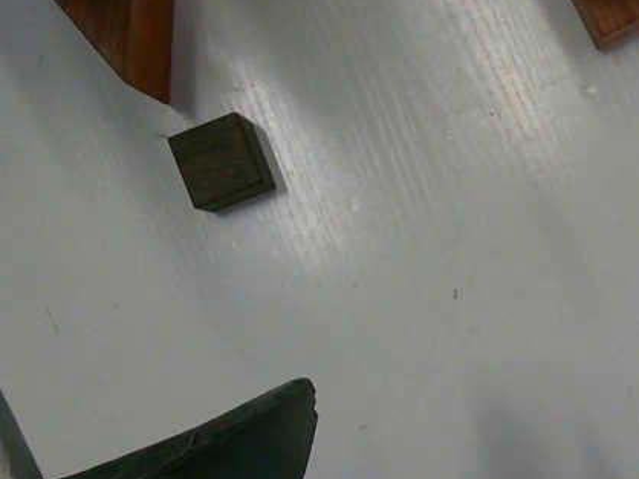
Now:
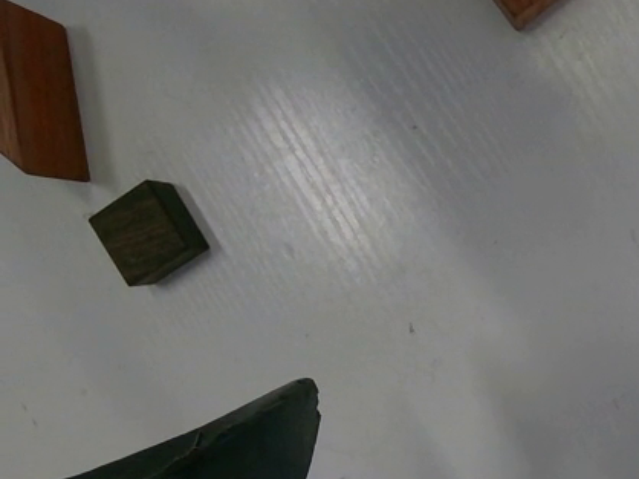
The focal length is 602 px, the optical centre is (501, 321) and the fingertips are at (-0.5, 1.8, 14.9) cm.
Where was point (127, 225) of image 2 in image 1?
[206, 150]
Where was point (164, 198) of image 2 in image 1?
[247, 132]
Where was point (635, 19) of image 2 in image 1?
out of view
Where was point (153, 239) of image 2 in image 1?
[230, 168]
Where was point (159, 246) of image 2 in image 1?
[234, 175]
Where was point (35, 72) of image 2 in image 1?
out of view
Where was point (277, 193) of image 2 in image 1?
[352, 149]
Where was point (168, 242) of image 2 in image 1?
[244, 173]
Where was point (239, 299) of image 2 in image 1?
[295, 240]
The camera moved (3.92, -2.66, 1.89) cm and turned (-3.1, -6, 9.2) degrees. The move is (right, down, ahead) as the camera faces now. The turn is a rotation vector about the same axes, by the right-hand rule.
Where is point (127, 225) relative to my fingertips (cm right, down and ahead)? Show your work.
In image 1: (206, 150)
Lens distortion: small
Corrected for the turn = (206, 150) rotated by (3.1, 6, -9.2) degrees = (252, 166)
Disparity in x = 252 - 127 = 125 px
Pixels from centre = 252 - 501 = -249 px
Depth = (focal length × move right - pixels from centre × move ahead) / disparity = (602 × 3.92 - (-249) × 1.89) / 125 = (2359.84 - (-470.61)) / 125 = 2830.45 / 125 = 22.6 cm
Right of the camera ≈ -14.2 cm
Down from the camera ≈ -3.6 cm
From the fingertips = (right, down, depth) - fingertips = (-14.2, -3.6, 22.6) - (-0.5, 1.8, 14.9) = (-13.7, -5.4, 7.7) cm
Between the fingers? no
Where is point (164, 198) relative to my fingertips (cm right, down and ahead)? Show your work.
In image 1: (247, 132)
Lens distortion: small
Corrected for the turn = (247, 132) rotated by (3.1, 6, -9.2) degrees = (286, 142)
Disparity in x = 286 - 164 = 122 px
Pixels from centre = 286 - 501 = -215 px
Depth = (focal length × move right - pixels from centre × move ahead) / disparity = (602 × 3.92 - (-215) × 1.89) / 122 = (2359.84 - (-406.35)) / 122 = 2766.19 / 122 = 22.7 cm
Right of the camera ≈ -12.9 cm
Down from the camera ≈ -4.7 cm
From the fingertips = (right, down, depth) - fingertips = (-12.9, -4.7, 22.7) - (-0.5, 1.8, 14.9) = (-12.4, -6.5, 7.8) cm
Between the fingers? no
